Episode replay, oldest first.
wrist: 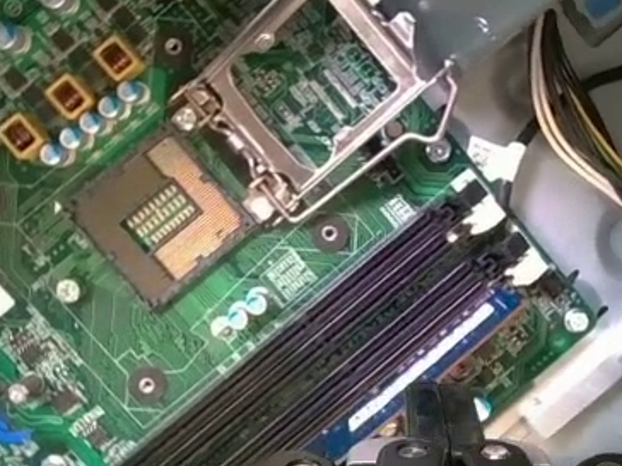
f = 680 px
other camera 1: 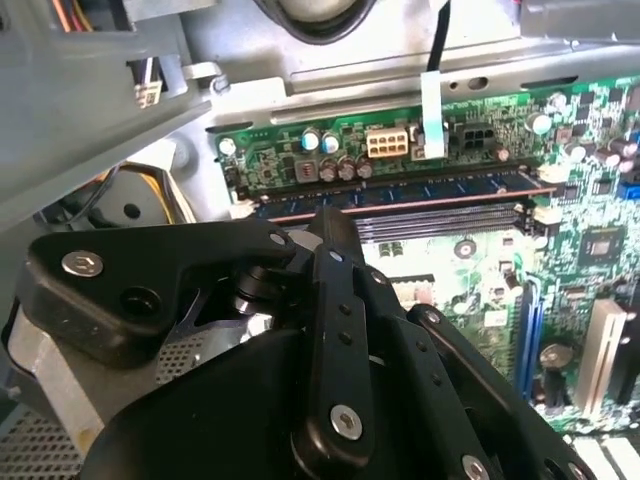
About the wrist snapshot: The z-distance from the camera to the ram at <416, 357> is 8.1 in.
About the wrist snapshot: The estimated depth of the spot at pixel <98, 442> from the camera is 8.7 in.
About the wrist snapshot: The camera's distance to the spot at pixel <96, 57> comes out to 8.0 in.
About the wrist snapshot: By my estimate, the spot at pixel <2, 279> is 8.6 in from the camera.
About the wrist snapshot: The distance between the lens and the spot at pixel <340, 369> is 8.3 in.
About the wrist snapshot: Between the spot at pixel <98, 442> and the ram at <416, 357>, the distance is 4.1 in.
